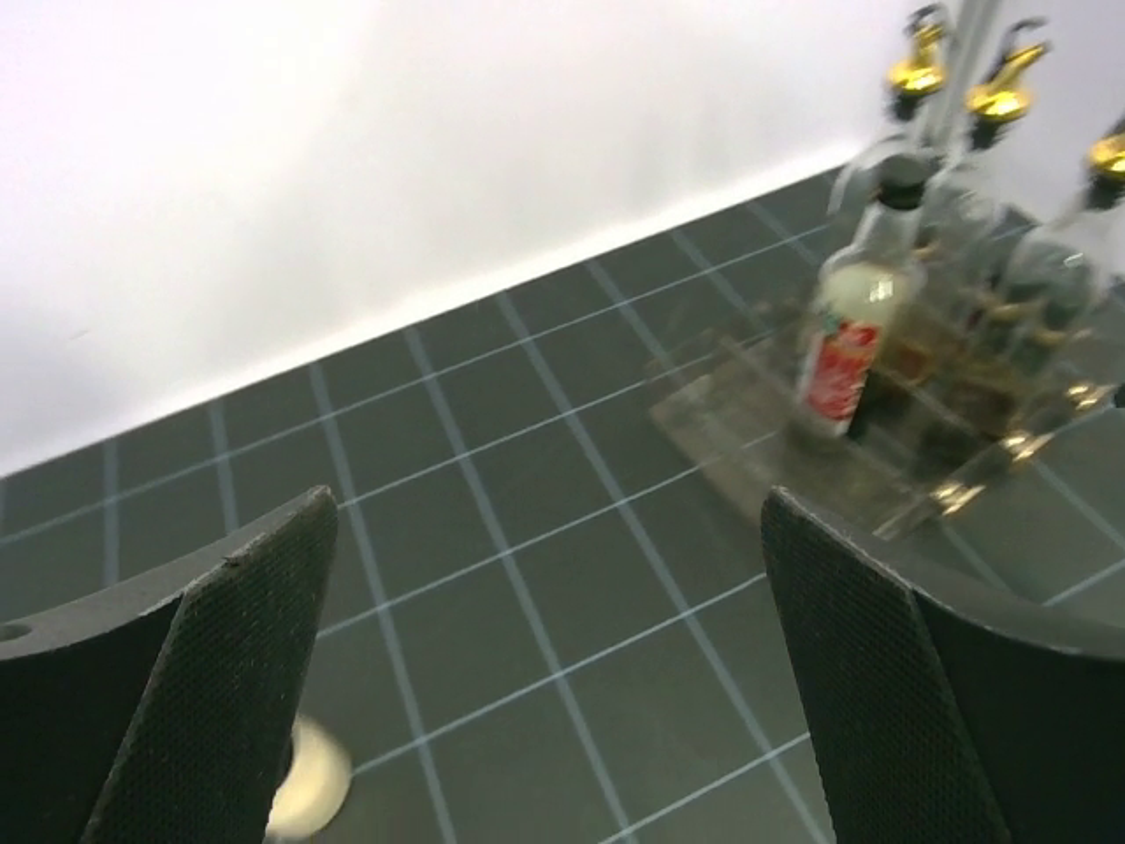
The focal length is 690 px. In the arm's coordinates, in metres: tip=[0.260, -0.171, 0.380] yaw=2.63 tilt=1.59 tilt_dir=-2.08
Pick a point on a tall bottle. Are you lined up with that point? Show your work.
Tall bottle: pixel (872, 276)
Spot straight below the gripper: (617, 838)
Gap right in the picture ≈ 0.193 m
Gap up in the picture ≈ 0.289 m
Picture right, in the arm's axes = (cos(yaw), sin(yaw)) = (cos(2.63), sin(2.63)) = (-0.872, 0.490)
Picture up, in the arm's axes = (-sin(yaw), cos(yaw)) = (-0.490, -0.872)
Move = gap right × picture right + gap up × picture up = 0.193 × (-0.872, 0.490) + 0.289 × (-0.490, -0.872) = (-0.310, -0.157) m
Goal = tip + move = (0.260, -0.171) + (-0.310, -0.157) = (-0.050, -0.328) m
Distance to move = √((-0.310)² + (-0.157)²) = 0.347 m
Lined up (within 0.02 m)? 0.347 ≥ 0.02, so no
